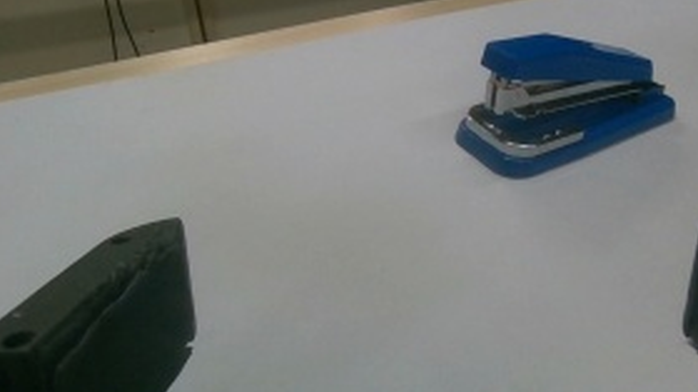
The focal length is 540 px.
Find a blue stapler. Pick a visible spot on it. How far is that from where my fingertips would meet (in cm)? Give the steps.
Where the fingertips would meet: pixel (430, 241), depth ≈ 11.4 cm
Blue stapler: pixel (577, 98), depth ≈ 29.8 cm
Ahead = object depth - fingertip depth = 29.8 - 11.4 = 18.4 cm
Right of the fingertips ≈ 9.6 cm
Down from the fingertips ≈ -6.6 cm
Straight-line distance = √(ahead² + right² + down²) = √(18.4² + 9.6² + (-6.6)²) = 21.8 cm
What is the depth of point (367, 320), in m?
0.205
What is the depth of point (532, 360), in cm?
19.0
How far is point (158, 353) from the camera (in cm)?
7.7
